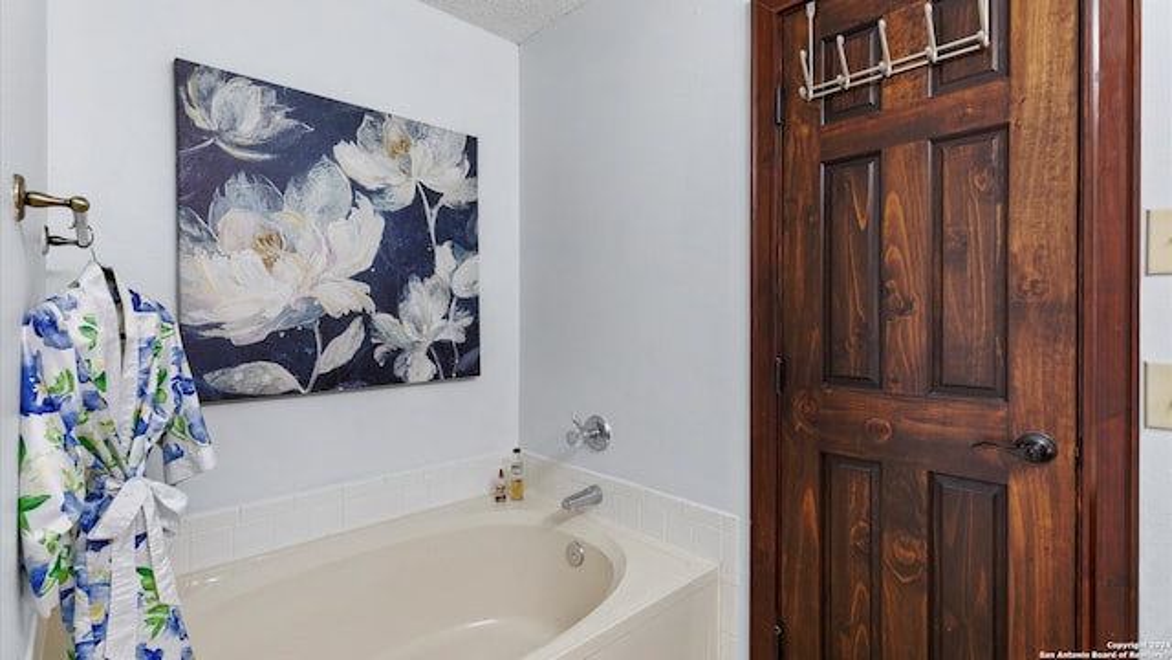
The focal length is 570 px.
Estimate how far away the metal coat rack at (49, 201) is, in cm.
81.5
